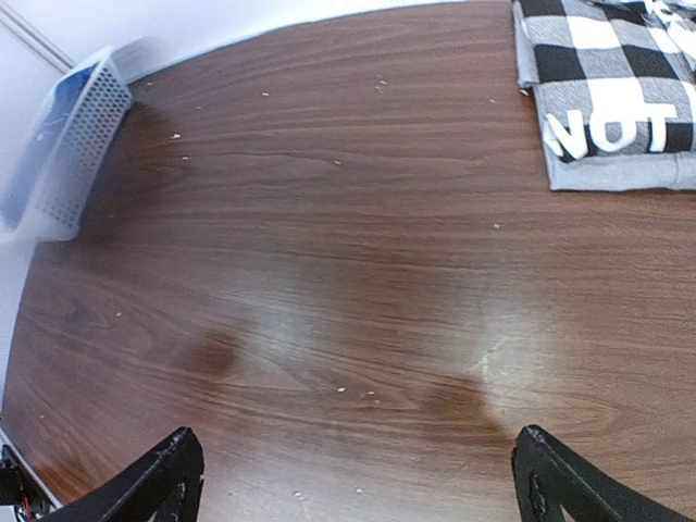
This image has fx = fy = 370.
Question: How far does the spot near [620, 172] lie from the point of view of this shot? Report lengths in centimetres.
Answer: About 21.5 centimeters.

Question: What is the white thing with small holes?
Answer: a plastic basket

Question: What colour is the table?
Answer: The table is brown.

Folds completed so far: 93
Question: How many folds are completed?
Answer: 93 folds

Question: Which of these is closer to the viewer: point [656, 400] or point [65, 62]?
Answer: Point [656, 400].

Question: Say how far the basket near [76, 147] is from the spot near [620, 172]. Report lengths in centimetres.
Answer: About 64.0 centimeters.

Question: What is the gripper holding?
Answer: nothing

